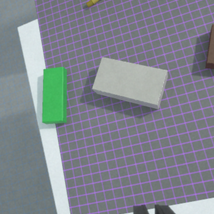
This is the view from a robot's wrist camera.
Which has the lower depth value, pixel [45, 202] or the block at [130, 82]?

block at [130, 82]

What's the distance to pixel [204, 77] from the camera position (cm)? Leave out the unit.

47.1

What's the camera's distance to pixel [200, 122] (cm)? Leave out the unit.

45.8

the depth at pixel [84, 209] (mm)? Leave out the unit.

470

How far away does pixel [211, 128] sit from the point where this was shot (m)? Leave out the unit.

0.453

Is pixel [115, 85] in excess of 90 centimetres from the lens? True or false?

False.

